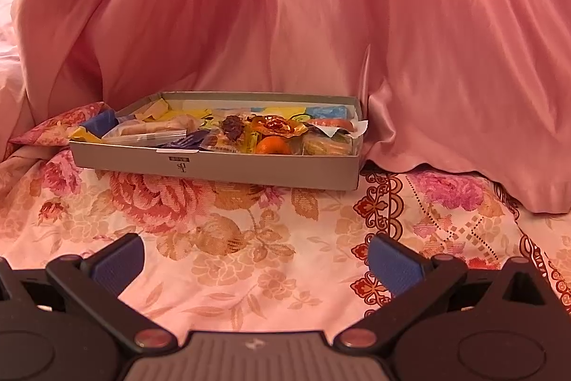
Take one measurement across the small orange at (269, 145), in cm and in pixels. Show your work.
True size ≈ 3.2 cm
Edges: (256, 145), (288, 145)
Apparent size = 288 - 256 = 32 px
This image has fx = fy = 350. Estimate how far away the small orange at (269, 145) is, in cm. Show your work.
Distance from the camera = focal length × true size / apparent size = 350 × 3.2 / 32 = 35.0 cm
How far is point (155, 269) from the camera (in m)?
0.32
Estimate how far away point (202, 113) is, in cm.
59.3
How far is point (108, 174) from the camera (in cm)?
43.0
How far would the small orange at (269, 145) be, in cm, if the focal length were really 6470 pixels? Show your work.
Distance from the camera = focal length × true size / apparent size = 6470 × 3.2 / 32 = 647.0 cm
